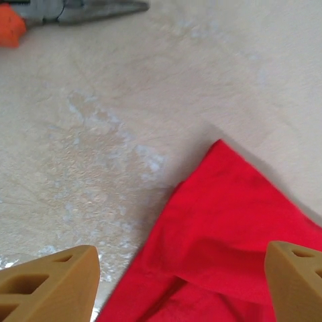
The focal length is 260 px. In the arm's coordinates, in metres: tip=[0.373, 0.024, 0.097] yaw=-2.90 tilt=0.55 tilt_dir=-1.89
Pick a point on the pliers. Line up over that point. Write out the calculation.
Pliers: at (46, 12)
Where the gripper would land: (141, 212)
Offset right in the image ~ -0.054 m
Offset up in the image ~ 0.114 m
Image right, in the arm's axes = (cos(yaw), sin(yaw)) = (cos(-2.90), sin(-2.90)) = (-0.971, -0.239)
Image up, in the arm's axes = (-sin(yaw), cos(yaw)) = (0.239, -0.971)
Move = offset right * image right + offset up * image up = -0.054 * (-0.971, -0.239) + 0.114 * (0.239, -0.971) = (0.080, -0.098) m
Goal = tip + move = (0.373, 0.024) + (0.080, -0.098) = (0.453, -0.074) m
Distance to move = sqrt(0.080**2 + (-0.098)**2) = 0.127 m
Already lined up (within 0.02 m)? 0.127 >= 0.02, so no
